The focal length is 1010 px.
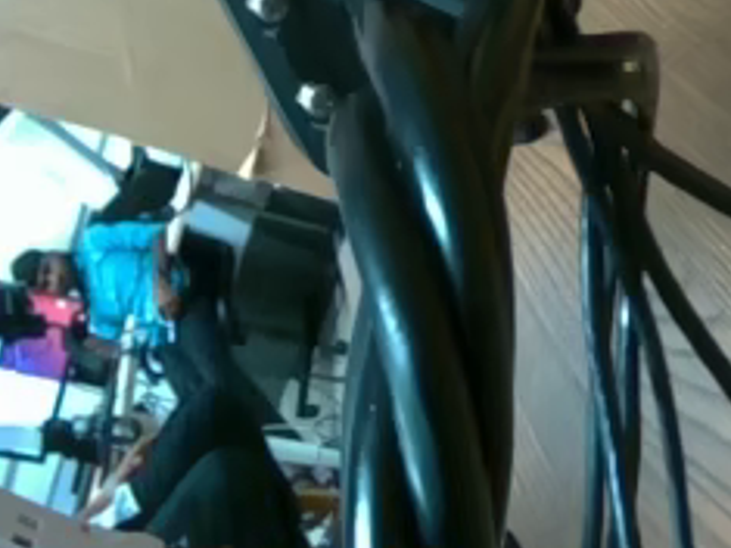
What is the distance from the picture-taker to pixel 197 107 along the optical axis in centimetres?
89.9

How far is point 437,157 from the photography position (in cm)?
7.6

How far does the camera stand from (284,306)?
3976 mm

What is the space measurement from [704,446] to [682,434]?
15 millimetres

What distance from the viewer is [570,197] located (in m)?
0.528

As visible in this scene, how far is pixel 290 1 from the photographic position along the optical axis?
0.582 ft

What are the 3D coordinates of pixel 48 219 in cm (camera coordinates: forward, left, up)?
(406.0, 122.8, 22.1)

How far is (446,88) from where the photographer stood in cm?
8.1

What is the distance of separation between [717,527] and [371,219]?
316 millimetres

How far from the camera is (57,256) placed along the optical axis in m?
3.925

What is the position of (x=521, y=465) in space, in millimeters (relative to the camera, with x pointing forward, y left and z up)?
(507, -79, -95)

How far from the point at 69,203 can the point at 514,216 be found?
370.0 centimetres

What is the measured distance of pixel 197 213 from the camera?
4.059m

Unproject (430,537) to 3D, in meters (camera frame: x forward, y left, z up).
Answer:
(0.069, -0.005, -0.017)

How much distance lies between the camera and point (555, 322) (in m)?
0.510
